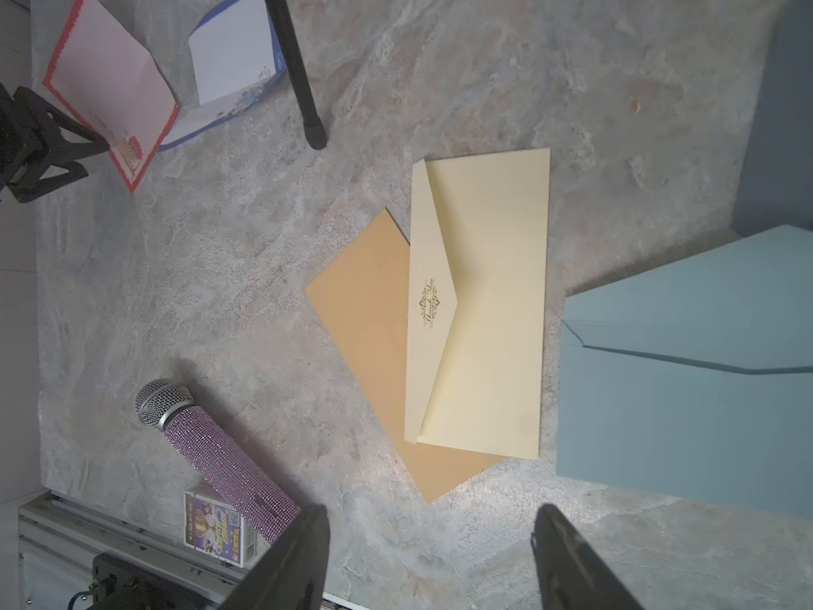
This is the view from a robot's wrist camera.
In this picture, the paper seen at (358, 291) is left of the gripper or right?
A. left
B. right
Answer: A. left
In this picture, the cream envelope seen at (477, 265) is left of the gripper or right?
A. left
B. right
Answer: B. right
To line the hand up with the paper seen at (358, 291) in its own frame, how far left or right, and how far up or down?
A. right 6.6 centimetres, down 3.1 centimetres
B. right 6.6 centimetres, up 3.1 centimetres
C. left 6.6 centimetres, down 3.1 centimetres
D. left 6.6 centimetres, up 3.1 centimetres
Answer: C. left 6.6 centimetres, down 3.1 centimetres
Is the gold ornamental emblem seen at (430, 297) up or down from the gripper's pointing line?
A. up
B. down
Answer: B. down
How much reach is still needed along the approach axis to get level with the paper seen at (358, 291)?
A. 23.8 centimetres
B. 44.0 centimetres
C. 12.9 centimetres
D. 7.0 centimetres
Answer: A. 23.8 centimetres
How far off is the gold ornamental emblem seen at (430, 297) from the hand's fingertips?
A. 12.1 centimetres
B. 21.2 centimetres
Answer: B. 21.2 centimetres
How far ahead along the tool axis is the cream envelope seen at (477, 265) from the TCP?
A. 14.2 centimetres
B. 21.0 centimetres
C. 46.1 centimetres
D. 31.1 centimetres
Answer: B. 21.0 centimetres
